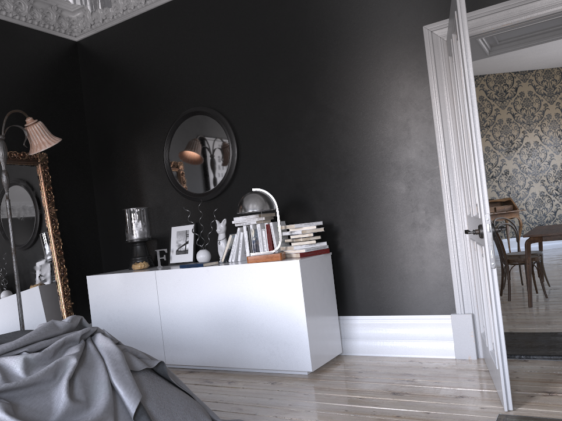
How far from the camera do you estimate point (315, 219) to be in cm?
448

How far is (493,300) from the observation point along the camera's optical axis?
2.79 meters

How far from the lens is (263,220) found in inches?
175

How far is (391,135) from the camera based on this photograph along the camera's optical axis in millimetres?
4120

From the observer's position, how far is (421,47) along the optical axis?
3984 mm

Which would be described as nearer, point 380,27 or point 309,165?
point 380,27

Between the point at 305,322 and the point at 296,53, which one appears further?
the point at 296,53

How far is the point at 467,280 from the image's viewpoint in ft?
12.6

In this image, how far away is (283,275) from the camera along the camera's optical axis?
12.8ft

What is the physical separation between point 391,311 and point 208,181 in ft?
6.99

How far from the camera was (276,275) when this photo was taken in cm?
394

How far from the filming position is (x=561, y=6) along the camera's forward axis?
350cm

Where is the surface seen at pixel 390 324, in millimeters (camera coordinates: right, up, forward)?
(884, -920, 4148)

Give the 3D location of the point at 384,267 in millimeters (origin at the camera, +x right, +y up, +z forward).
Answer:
(841, -466, 4180)

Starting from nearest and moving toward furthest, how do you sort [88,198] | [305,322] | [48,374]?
[48,374]
[305,322]
[88,198]

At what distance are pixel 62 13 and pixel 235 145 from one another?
2.72 m

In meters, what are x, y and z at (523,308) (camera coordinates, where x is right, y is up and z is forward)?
(2.54, -1.03, 5.39)

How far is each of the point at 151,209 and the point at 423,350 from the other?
3.09 metres

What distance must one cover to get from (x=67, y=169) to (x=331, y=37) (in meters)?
3.20

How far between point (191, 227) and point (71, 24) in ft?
9.17

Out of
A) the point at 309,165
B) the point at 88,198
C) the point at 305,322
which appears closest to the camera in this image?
the point at 305,322

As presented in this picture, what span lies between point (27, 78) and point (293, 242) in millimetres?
3365
